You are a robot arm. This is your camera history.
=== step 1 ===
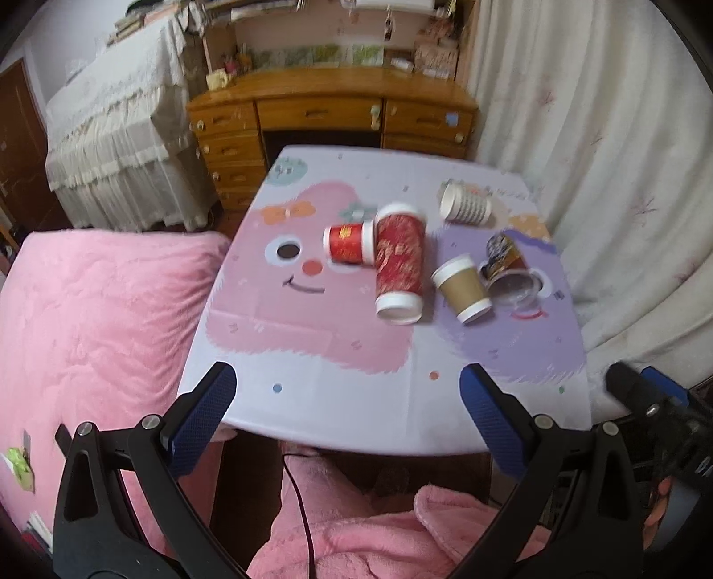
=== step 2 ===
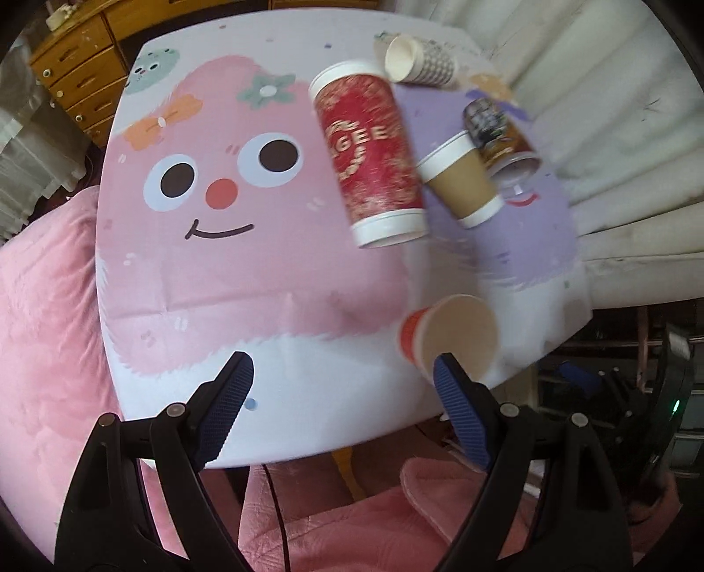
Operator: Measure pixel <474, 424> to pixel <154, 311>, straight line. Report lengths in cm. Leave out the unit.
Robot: 26.4
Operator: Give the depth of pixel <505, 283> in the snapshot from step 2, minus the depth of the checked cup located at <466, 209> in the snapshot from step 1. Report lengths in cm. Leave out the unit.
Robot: -18.2
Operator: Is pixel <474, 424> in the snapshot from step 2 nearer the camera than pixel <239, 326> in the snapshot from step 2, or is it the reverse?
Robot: pixel <474, 424> in the snapshot from step 2
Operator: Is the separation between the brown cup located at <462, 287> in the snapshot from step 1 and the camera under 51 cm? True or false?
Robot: True.
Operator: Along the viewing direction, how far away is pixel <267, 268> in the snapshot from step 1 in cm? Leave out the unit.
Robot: 44.9
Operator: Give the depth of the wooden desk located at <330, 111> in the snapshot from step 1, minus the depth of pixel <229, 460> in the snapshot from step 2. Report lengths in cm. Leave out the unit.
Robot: 68.3
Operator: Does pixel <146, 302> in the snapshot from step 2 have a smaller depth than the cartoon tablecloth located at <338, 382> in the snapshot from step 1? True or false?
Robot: True.
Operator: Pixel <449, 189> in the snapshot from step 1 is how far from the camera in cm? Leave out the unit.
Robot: 49.8
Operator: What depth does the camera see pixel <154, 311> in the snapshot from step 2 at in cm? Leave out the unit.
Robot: 21.1
